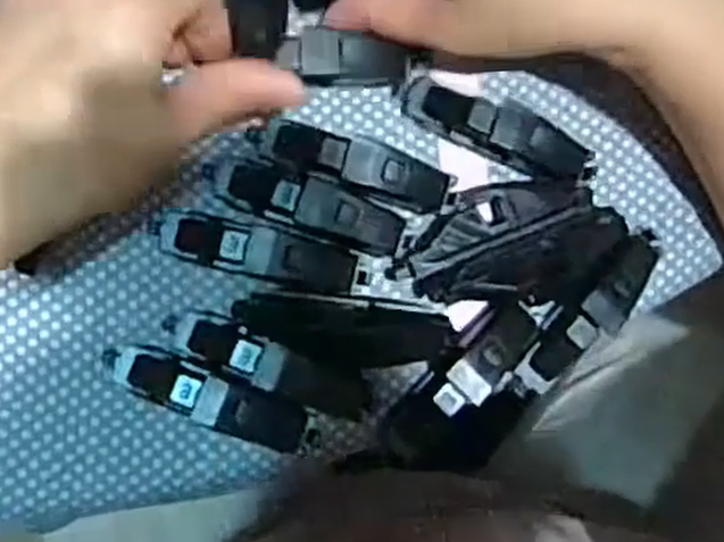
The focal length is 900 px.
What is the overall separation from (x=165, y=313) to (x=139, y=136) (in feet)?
0.290

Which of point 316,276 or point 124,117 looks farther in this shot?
point 316,276

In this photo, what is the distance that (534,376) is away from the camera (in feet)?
1.115

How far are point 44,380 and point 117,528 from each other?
0.600 ft

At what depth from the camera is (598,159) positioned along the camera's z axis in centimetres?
35.6

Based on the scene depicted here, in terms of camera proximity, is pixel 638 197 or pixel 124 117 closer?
pixel 124 117

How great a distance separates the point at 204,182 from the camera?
34.1 centimetres

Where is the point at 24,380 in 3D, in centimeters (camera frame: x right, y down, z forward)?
(-12.4, 4.0, 33.2)

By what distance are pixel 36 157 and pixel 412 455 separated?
1.230 ft

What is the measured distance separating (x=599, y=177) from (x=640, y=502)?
0.780 feet

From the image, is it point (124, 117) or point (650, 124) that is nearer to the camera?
point (124, 117)

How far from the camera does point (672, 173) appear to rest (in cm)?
35.5

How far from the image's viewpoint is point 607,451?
52.4cm

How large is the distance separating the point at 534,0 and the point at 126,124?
0.136 m

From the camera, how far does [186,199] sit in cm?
34.0

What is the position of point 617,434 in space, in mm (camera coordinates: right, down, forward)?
(150, 96, 521)

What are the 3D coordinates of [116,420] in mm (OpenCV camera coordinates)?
(-91, 56, 334)

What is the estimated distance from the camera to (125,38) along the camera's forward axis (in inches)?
10.12

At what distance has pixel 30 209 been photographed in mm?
260

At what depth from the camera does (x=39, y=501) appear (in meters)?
0.331

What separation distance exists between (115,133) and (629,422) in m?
0.364
